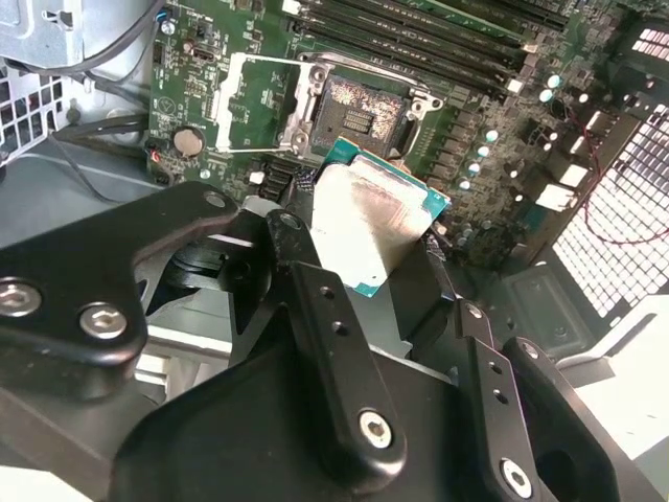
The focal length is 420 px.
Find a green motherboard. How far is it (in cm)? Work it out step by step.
Position in the image: (461, 91)
Endpoints: (150, 134), (568, 134)
Size in pixels = 568 - 150 = 418 px
True size ≈ 30.1 cm
Depth = focal length * true size / size in pixels = 420 * 30.1 / 418 = 30.2 cm
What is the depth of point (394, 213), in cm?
14.3
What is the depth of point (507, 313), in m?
0.295
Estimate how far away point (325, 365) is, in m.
0.069
